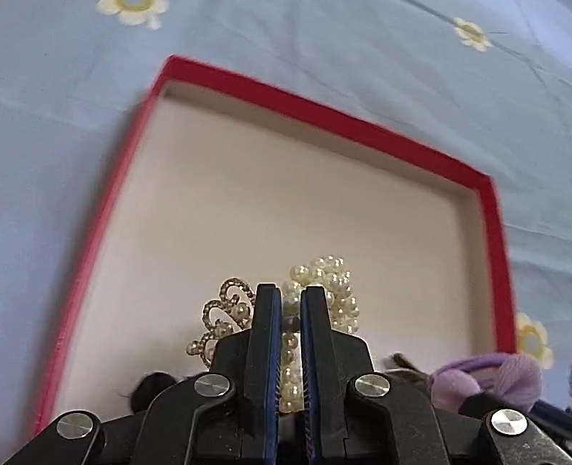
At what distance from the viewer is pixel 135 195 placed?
0.200 meters

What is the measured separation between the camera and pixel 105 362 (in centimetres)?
16.4

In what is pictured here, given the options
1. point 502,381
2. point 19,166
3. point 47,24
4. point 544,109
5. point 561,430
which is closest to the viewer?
point 561,430

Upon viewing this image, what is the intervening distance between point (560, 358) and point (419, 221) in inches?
5.73

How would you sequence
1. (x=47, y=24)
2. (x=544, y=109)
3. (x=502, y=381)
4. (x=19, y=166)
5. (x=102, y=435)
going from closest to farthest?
1. (x=102, y=435)
2. (x=502, y=381)
3. (x=19, y=166)
4. (x=47, y=24)
5. (x=544, y=109)

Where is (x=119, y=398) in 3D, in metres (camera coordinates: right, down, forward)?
(-0.066, 0.067, 0.161)

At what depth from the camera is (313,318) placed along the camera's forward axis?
0.106 m

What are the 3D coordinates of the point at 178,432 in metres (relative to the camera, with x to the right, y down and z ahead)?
(-0.018, 0.034, 0.069)

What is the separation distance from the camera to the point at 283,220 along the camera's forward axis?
0.736ft

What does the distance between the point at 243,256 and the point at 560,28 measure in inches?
23.26

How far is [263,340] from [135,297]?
10.4cm

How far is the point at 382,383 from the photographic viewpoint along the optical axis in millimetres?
82

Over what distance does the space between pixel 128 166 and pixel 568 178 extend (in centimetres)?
36.3

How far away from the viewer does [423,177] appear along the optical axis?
0.270 meters

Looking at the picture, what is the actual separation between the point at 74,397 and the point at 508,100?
1.303 feet

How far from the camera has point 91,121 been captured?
20.5 cm

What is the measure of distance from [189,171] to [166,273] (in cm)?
5.5

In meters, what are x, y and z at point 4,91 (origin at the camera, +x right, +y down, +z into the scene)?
(-0.149, -0.070, 0.191)

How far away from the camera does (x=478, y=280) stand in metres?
0.249

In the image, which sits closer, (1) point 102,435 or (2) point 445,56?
(1) point 102,435

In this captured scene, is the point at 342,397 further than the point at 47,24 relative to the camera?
No

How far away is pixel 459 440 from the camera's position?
0.231 ft

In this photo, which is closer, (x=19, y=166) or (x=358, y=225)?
(x=19, y=166)
